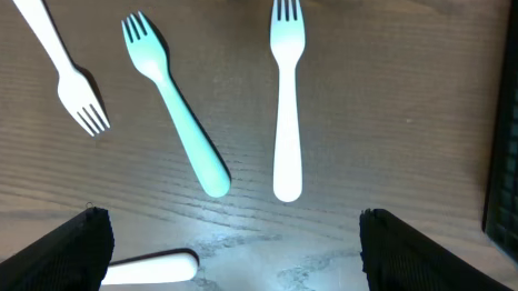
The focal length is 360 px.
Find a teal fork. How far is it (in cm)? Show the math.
Position in the image: (176, 106)
Endpoints: (129, 17), (219, 195)
Size in pixels = √((219 - 129)² + (195 - 17)²) = 199 px
True size ≈ 15.8 cm
Depth = focal length · true size / size in pixels = 360 · 15.8 / 199 = 28.6 cm
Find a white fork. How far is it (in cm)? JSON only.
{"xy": [286, 100], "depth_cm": 28.0}
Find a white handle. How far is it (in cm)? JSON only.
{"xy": [150, 267], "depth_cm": 28.9}
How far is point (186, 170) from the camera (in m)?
0.289
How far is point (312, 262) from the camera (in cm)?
28.4
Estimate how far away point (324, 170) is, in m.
0.282
